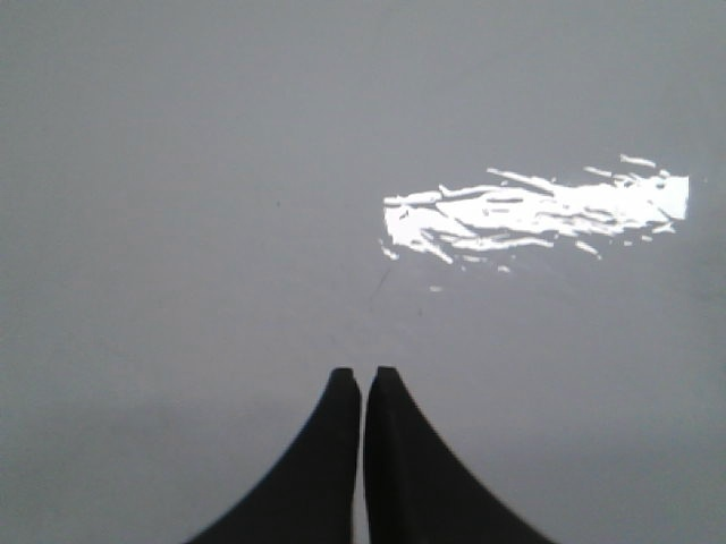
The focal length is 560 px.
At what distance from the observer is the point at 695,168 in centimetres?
24.7

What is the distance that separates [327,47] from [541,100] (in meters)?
0.107

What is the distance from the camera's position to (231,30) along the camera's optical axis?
0.934 ft

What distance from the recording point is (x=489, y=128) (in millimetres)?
258

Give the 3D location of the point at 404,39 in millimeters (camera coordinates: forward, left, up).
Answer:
(280, -20, 105)

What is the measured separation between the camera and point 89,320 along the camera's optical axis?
230mm

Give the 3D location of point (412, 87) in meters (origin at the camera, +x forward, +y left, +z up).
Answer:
(0.268, -0.023, 0.077)

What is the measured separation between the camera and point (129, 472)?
0.208m

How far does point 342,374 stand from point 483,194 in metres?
0.159

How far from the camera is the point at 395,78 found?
0.888 feet

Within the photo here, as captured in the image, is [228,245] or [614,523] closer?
[614,523]

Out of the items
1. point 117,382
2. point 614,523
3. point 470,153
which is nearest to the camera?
point 614,523

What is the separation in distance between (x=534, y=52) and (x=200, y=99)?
6.43 inches

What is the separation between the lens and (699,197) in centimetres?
24.1

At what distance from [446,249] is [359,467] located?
99 mm

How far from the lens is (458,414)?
211 mm

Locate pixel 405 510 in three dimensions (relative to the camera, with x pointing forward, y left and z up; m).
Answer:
(0.067, -0.005, -0.031)

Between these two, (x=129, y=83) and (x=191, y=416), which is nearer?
(x=191, y=416)

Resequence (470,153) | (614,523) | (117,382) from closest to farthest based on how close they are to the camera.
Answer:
(614,523) < (117,382) < (470,153)

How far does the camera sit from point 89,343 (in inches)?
8.90

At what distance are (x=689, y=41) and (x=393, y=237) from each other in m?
0.177

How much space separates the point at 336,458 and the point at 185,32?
0.263 metres
